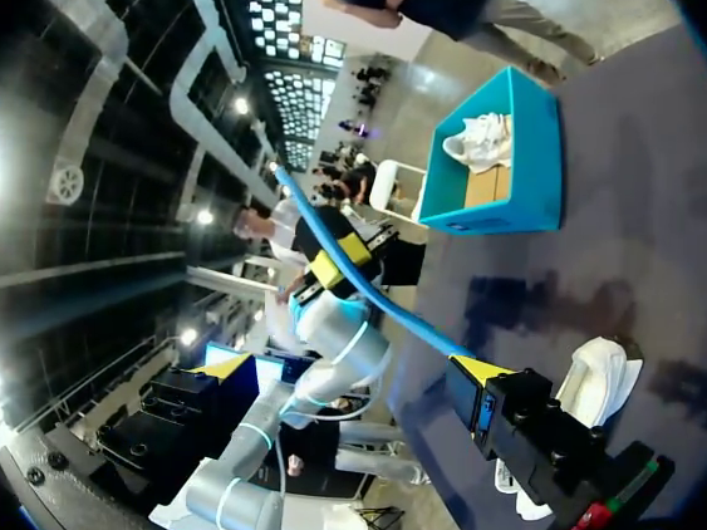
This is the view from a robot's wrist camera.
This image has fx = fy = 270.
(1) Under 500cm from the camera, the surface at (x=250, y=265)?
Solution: no
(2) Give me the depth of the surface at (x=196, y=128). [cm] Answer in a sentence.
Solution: In this image, the depth of the surface at (x=196, y=128) is roughly 437.0cm.
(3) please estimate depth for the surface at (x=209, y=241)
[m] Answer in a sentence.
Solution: Seen from the camera, the surface at (x=209, y=241) lies at a depth of 6.153m.
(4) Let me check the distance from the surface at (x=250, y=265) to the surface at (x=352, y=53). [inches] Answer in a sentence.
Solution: The surface at (x=250, y=265) and the surface at (x=352, y=53) are 245.0in apart.
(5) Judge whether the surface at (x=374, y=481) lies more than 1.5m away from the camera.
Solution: yes
